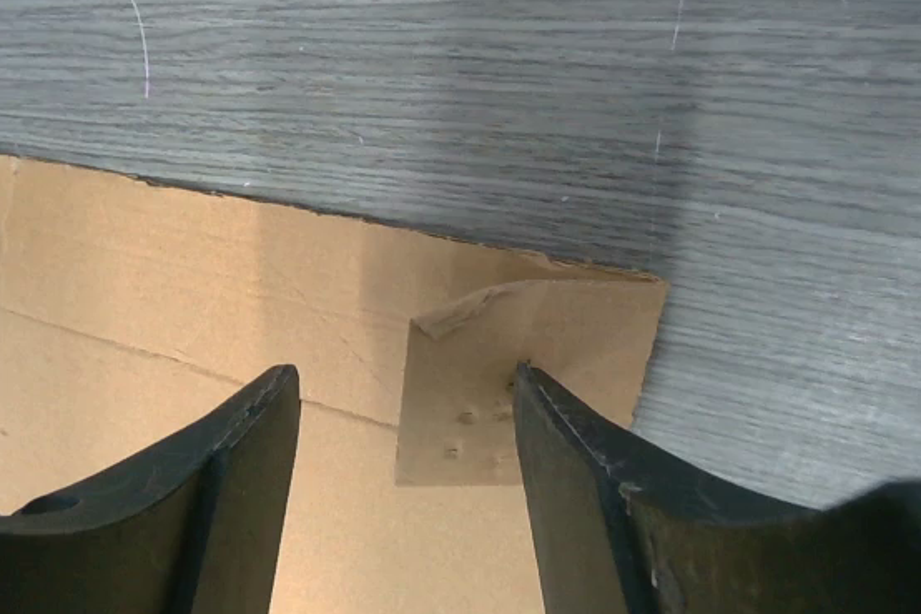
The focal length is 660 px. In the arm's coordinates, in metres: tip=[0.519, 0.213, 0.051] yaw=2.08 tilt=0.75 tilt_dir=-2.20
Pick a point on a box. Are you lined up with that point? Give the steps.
Box: pixel (80, 310)
Where the gripper would land if lowered straight down: (404, 371)
Offset right in the image ~ -0.135 m
Offset up in the image ~ -0.002 m
Image right, in the arm's axes = (cos(yaw), sin(yaw)) = (cos(2.08), sin(2.08)) = (-0.487, 0.873)
Image up, in the arm's axes = (-sin(yaw), cos(yaw)) = (-0.873, -0.487)
Move = offset right * image right + offset up * image up = -0.135 * (-0.487, 0.873) + (-0.002) * (-0.873, -0.487) = (0.067, -0.117) m
Target = tip + move = (0.519, 0.213) + (0.067, -0.117) = (0.586, 0.096) m
Length of the move = sqrt(0.067**2 + (-0.117)**2) = 0.135 m
Lined up (within 0.02 m)? 0.135 >= 0.02, so no
